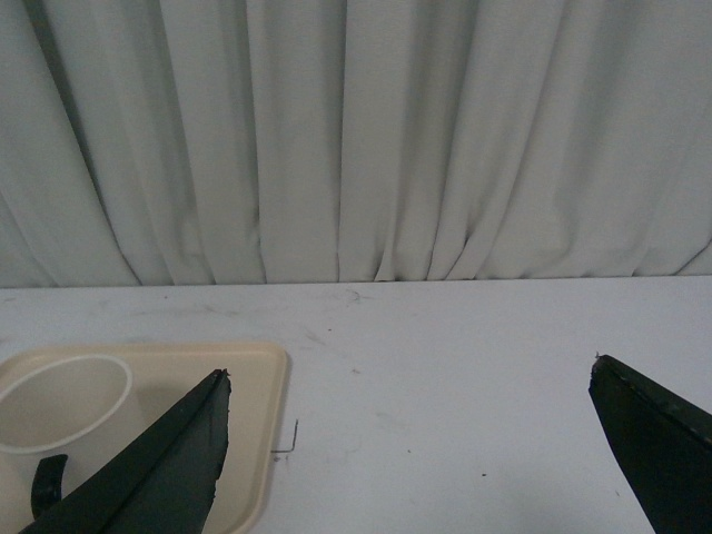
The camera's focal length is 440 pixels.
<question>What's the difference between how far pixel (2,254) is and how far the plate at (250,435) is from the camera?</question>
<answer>Approximately 0.178m.</answer>
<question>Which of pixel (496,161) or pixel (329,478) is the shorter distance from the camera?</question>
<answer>Pixel (329,478).</answer>
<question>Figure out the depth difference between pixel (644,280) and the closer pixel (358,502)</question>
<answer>Approximately 0.283m.</answer>
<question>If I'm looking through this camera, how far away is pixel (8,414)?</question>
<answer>Approximately 0.320m.</answer>
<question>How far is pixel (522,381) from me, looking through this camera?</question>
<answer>Approximately 0.459m.</answer>
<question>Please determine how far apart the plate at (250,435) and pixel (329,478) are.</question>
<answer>Approximately 0.085m.</answer>
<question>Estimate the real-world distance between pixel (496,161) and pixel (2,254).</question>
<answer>Approximately 0.639m.</answer>
